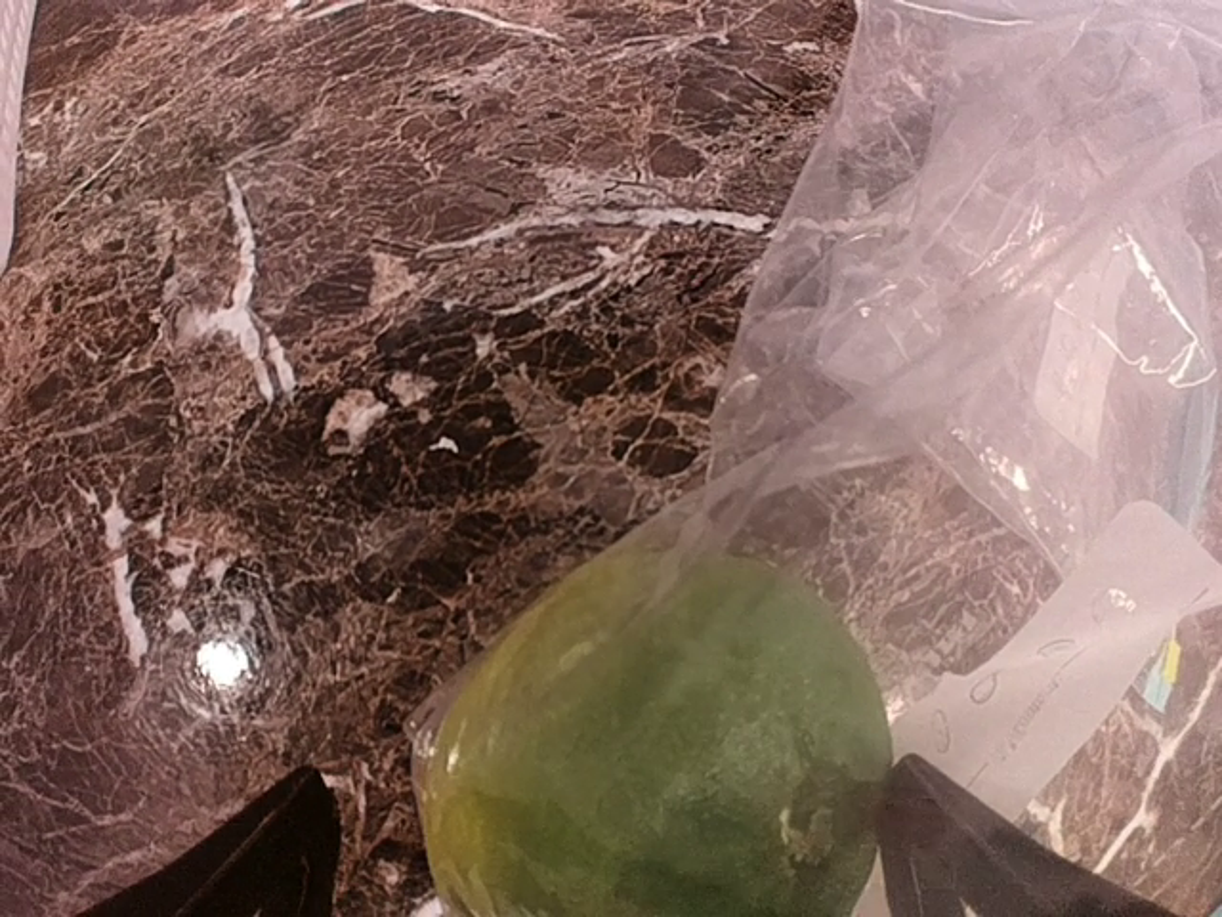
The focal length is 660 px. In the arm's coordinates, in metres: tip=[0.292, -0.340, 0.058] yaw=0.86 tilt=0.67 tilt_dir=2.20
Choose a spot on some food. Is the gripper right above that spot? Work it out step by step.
Food: at (659, 753)
Spot straight below the gripper: (610, 808)
Offset right in the image ≈ 0.004 m
Offset up in the image ≈ 0.012 m
Image right, in the arm's axes = (cos(yaw), sin(yaw)) = (cos(0.86), sin(0.86)) = (0.652, 0.758)
Image up, in the arm's axes = (-sin(yaw), cos(yaw)) = (-0.758, 0.652)
Move = offset right × image right + offset up × image up = 0.004 × (0.652, 0.758) + 0.012 × (-0.758, 0.652) = (-0.006, 0.011) m
New position = tip + move = (0.292, -0.340) + (-0.006, 0.011) = (0.286, -0.329) m
Distance to move = √((-0.006)² + 0.011²) = 0.013 m
Lined up (within 0.02 m)? 0.013 < 0.02, so yes
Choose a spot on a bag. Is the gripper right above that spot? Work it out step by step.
Bag: at (965, 419)
Spot straight below the gripper: (610, 808)
Offset right in the image ≈ 0.109 m
Offset up in the image ≈ 0.078 m
Image right, in the arm's axes = (cos(yaw), sin(yaw)) = (cos(0.86), sin(0.86)) = (0.652, 0.758)
Image up, in the arm's axes = (-sin(yaw), cos(yaw)) = (-0.758, 0.652)
Move = offset right × image right + offset up × image up = 0.109 × (0.652, 0.758) + 0.078 × (-0.758, 0.652) = (0.012, 0.133) m
New position = tip + move = (0.292, -0.340) + (0.012, 0.133) = (0.304, -0.207) m
Distance to move = √(0.012² + 0.133²) = 0.134 m
Lined up (within 0.02 m)? 0.134 ≥ 0.02, so no
